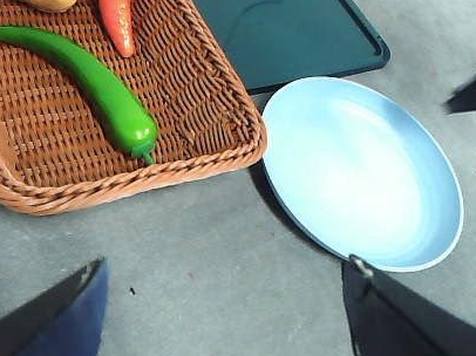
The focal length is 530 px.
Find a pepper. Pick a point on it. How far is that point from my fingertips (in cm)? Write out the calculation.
Where the fingertips would meet: pixel (226, 274), depth ~ 13.3 cm
Pepper: pixel (110, 98), depth ~ 37.2 cm
Forward = object depth - fingertip depth = 37.2 - 13.3 = 23.9 cm
Right of the fingertips ~ -8.1 cm
Down from the fingertips ~ -7.4 cm
Distance = sqrt(forward**2 + right**2 + down**2) = sqrt(23.9**2 + (-8.1)**2 + (-7.4)**2) = 26.3 cm
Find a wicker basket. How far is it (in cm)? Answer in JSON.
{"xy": [210, 132], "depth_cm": 40.3}
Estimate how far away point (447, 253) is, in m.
0.43
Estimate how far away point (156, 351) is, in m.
0.33
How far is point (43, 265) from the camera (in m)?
0.33
